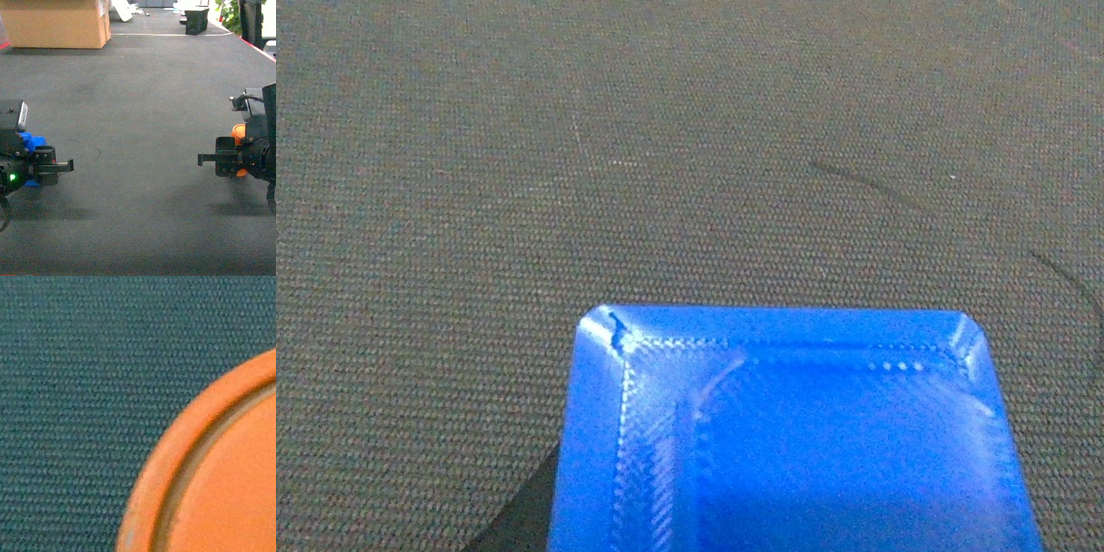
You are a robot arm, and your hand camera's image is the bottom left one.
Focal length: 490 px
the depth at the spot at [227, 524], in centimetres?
6.4 cm

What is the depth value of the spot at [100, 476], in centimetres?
12.9 cm

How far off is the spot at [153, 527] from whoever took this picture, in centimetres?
6.7 cm

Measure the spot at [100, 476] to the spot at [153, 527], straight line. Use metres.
0.064 m

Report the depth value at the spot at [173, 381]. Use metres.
0.134 m

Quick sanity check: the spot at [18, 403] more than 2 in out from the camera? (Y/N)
Y

